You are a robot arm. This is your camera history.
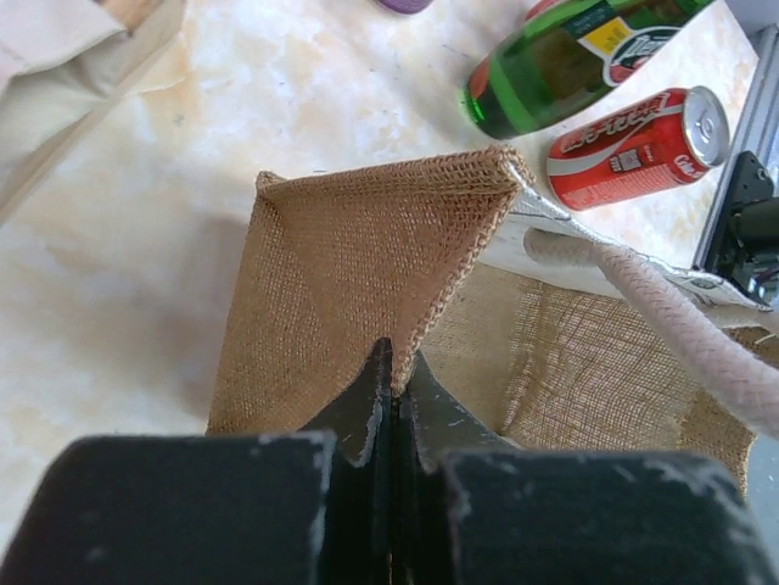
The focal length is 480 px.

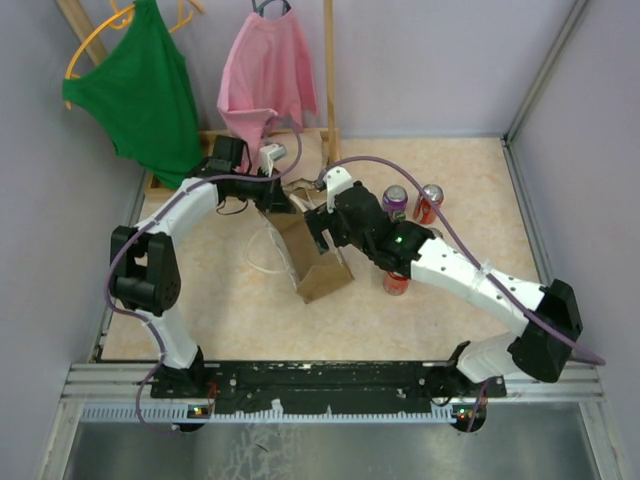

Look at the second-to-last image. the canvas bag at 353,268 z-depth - 0.153 meters
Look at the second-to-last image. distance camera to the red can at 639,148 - 0.313 meters
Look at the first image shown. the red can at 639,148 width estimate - 0.062 meters
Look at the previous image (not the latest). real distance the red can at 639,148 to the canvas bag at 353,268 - 0.254 meters
